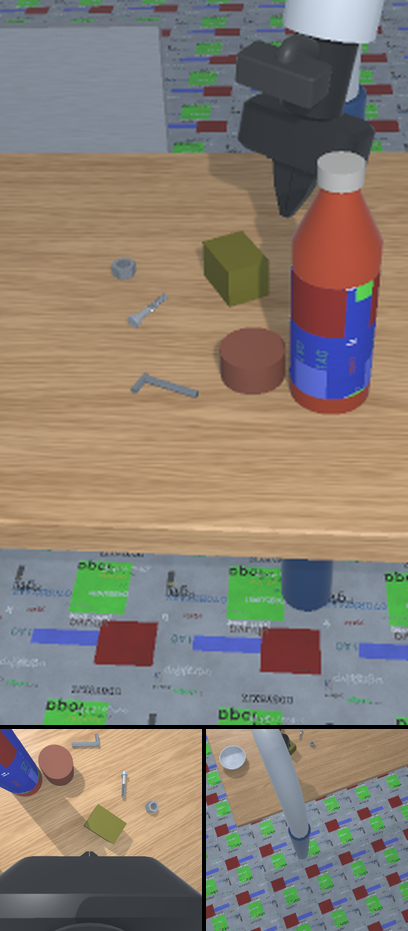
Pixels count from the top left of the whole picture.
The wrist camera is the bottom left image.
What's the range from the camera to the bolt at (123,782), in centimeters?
18.6
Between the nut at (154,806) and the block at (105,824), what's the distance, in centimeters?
11.4
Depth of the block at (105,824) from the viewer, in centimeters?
15.3
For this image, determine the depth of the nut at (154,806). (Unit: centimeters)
20.5
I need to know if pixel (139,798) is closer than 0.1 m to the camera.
no
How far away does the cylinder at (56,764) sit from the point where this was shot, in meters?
0.145
